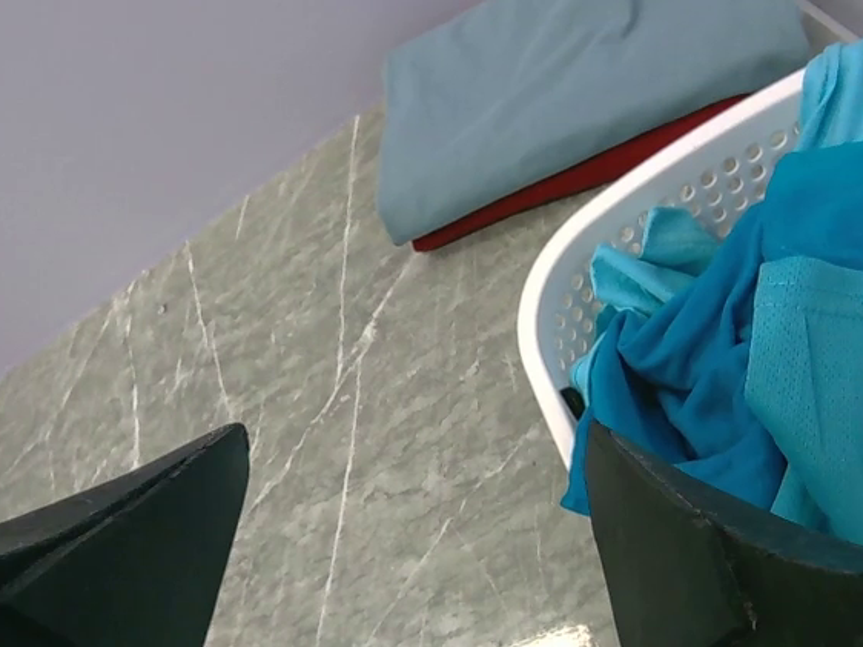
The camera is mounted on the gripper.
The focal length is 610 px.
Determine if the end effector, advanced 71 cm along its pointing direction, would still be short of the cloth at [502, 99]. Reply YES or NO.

NO

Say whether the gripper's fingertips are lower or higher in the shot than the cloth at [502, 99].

lower

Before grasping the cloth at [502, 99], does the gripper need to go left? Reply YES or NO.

NO

